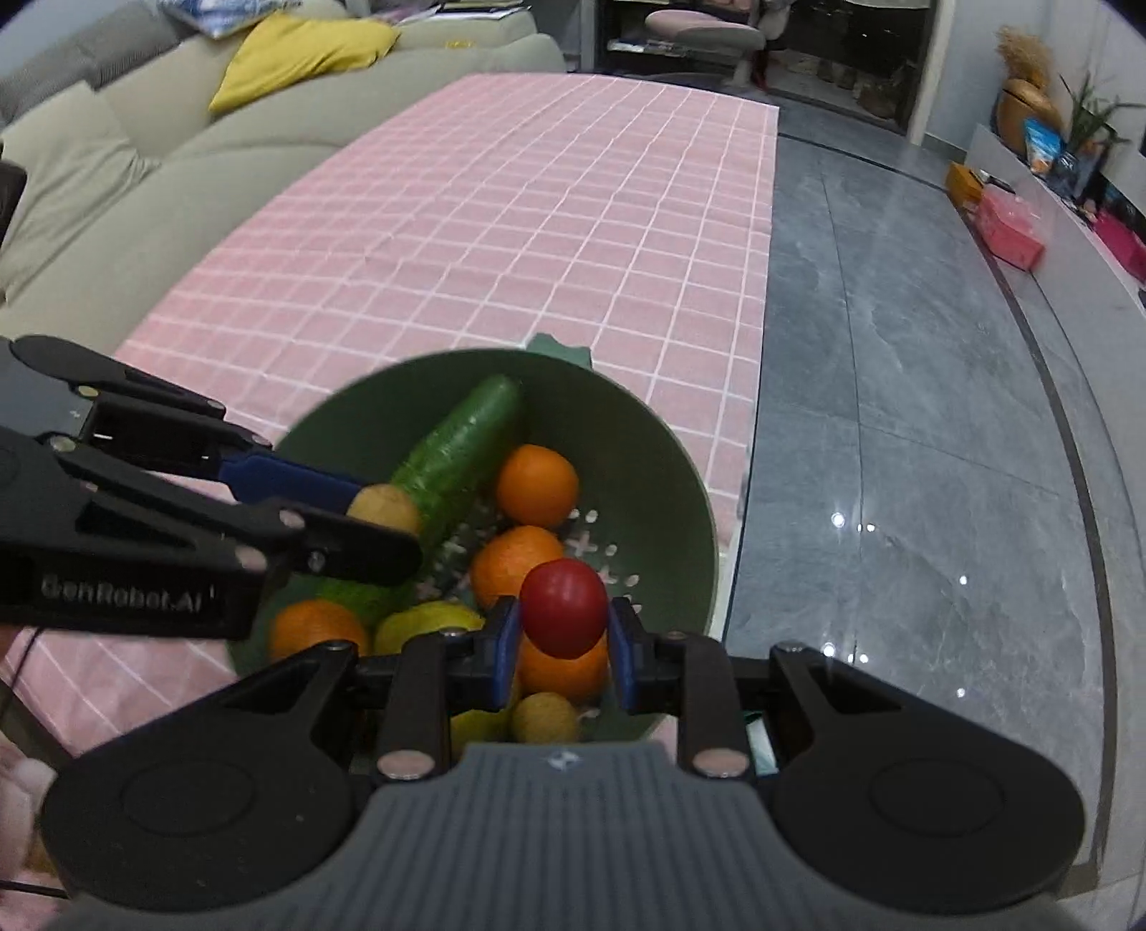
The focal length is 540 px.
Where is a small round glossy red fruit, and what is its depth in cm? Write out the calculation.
Position in the image: (563, 596)
Endpoints: (563, 558), (563, 658)
Size in pixels = 658 − 558 = 100 px
Actual size ≈ 2.8 cm
Distance = focal length × actual size ÷ size in pixels = 540 × 2.8 ÷ 100 = 15.1 cm
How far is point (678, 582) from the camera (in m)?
0.212
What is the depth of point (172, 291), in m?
0.444
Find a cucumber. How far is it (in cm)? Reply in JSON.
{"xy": [459, 460], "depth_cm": 22.6}
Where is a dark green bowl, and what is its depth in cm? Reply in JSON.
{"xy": [646, 515], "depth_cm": 24.3}
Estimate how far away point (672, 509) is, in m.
0.222
